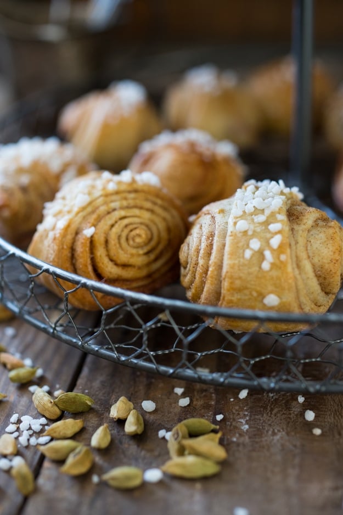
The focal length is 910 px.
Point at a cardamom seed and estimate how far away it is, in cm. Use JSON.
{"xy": [191, 467], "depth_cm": 27.8}
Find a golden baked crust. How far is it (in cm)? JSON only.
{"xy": [111, 235], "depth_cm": 32.1}
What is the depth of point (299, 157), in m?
0.421
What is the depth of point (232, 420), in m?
0.300
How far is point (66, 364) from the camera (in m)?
0.331
